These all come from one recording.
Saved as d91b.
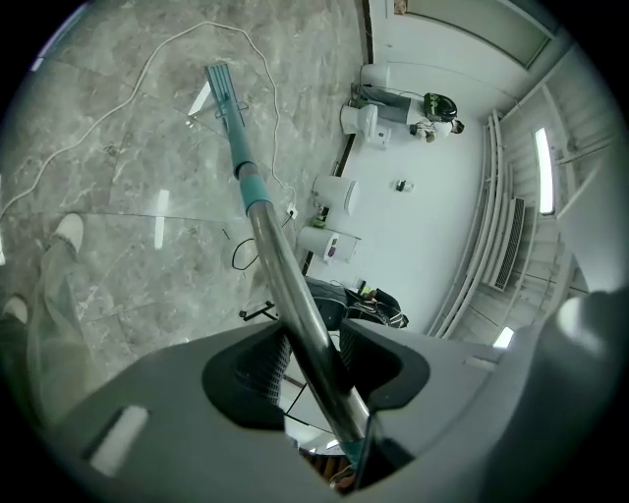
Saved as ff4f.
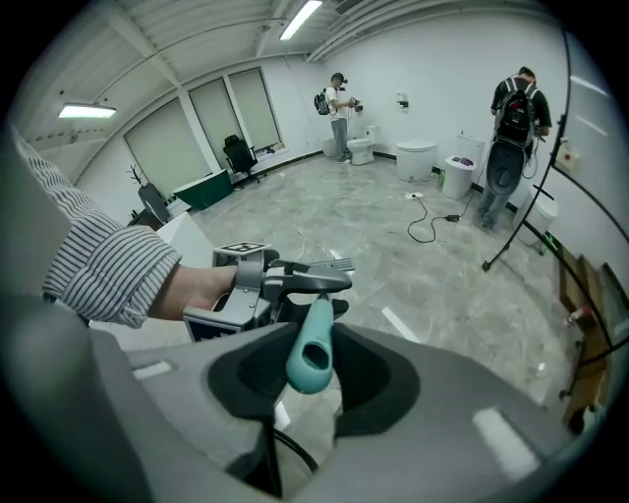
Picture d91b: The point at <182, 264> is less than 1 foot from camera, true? no
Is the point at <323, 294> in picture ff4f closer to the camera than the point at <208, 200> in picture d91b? yes
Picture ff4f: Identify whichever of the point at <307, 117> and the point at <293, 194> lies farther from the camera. point at <307, 117>
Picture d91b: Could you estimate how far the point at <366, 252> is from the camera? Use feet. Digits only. 8
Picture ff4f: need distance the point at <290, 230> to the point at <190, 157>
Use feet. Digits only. 11
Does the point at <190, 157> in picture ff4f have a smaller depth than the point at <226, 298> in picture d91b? no
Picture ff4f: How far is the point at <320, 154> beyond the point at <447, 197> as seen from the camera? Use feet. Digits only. 8
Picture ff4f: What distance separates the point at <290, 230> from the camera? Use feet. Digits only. 5
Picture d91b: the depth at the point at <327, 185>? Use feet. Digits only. 5
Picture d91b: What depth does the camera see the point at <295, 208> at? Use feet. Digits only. 5
